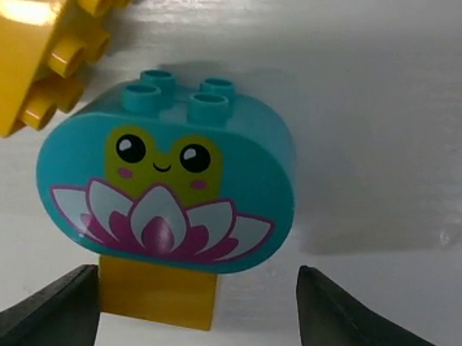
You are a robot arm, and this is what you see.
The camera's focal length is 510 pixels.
Which side edge of the image is the yellow block seen at 160,294 not nearer to than the curved yellow brick seen at 49,4, right or left?
(A) left (B) right
Answer:
(A) left
Suppose the yellow block seen at 160,294 is centered in the frame; which way should the camera turn to center the curved yellow brick seen at 49,4 instead, right or left?
(A) right (B) left
Answer:
(B) left
